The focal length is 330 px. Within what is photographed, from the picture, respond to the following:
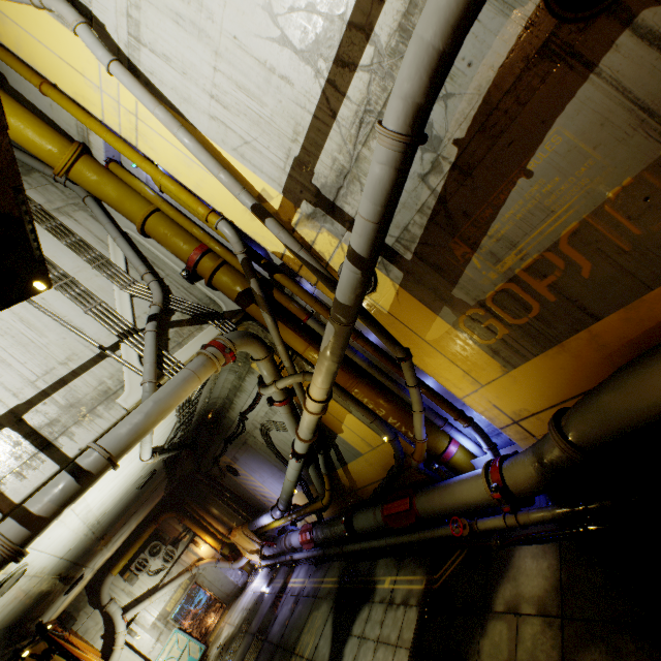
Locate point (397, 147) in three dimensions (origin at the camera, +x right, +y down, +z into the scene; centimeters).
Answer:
(77, -213, 384)

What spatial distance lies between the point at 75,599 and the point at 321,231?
75.0 feet

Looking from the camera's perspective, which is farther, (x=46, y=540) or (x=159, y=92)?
(x=46, y=540)

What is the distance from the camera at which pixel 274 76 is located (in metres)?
5.17

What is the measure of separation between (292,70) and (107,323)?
607 centimetres

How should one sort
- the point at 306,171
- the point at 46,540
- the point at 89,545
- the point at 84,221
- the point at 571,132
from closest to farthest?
the point at 571,132, the point at 306,171, the point at 46,540, the point at 84,221, the point at 89,545

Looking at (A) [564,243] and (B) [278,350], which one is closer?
(A) [564,243]

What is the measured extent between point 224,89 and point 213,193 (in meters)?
1.99

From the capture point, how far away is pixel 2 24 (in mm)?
7047

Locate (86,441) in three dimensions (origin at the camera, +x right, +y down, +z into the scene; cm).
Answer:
(-436, 198, 589)

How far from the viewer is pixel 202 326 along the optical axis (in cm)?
816

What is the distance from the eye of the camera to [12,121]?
22.9 feet

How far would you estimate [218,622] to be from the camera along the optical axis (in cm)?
1889

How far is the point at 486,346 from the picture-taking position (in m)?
6.18

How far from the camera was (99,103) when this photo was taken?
7082mm

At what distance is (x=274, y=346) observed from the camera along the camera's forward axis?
9.21 metres

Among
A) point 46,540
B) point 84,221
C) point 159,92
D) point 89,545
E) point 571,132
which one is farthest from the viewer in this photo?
point 89,545

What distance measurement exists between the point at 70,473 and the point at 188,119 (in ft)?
21.3

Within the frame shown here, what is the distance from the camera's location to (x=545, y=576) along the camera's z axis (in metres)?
5.25

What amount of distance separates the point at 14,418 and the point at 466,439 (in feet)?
29.7

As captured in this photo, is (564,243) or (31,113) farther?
(31,113)

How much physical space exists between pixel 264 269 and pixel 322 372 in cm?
280

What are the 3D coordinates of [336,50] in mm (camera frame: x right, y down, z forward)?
(79, -3901, 4598)
